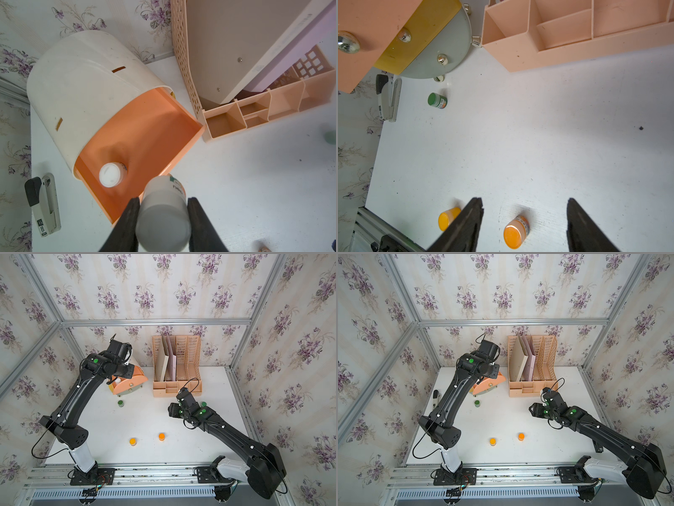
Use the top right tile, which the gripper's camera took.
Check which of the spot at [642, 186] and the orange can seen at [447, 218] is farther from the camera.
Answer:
The orange can seen at [447, 218]
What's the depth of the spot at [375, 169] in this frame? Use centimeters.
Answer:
56 centimeters
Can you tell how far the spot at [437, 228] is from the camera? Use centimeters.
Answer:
36 centimeters
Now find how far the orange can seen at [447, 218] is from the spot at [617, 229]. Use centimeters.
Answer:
30 centimeters
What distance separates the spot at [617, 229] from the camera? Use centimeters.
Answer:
18 centimeters
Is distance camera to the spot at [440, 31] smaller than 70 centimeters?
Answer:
Yes
